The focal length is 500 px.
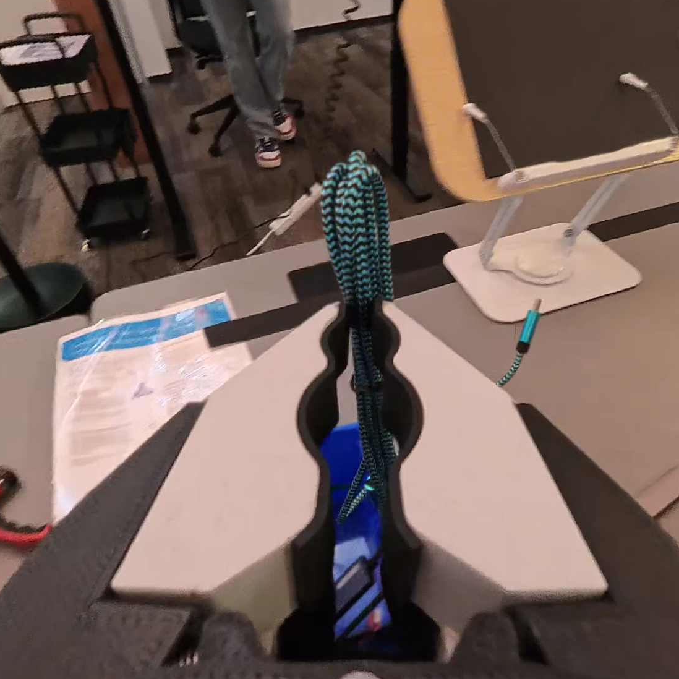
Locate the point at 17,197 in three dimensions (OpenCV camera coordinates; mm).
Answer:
(-1560, -684, 2561)

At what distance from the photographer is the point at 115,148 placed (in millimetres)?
1923

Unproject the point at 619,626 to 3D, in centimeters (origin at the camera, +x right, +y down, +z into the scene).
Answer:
(3.4, 3.4, 5.6)

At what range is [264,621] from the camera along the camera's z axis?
70 mm

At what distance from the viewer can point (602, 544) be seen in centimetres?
6.6

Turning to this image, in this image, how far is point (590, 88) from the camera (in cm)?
54.2

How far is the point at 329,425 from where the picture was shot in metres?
0.109

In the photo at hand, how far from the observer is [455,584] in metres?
0.064

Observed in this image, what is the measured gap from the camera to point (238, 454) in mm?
83

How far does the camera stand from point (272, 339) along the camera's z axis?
0.633m

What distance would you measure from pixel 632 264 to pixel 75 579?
76.0 cm

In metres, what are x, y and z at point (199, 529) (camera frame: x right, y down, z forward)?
(-0.019, 0.027, 0.071)

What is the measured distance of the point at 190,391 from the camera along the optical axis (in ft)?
1.900
